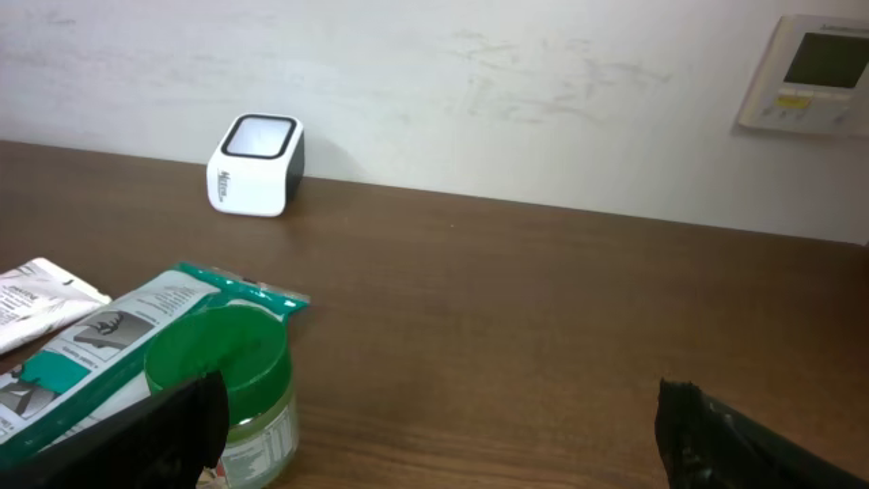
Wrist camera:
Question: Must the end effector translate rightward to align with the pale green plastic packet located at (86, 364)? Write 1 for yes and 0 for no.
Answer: 0

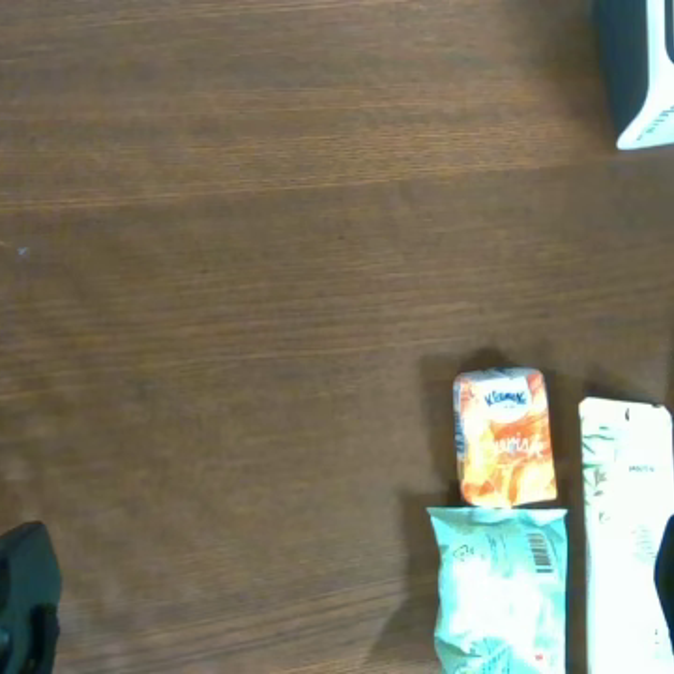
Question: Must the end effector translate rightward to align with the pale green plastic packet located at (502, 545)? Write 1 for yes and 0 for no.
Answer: 1

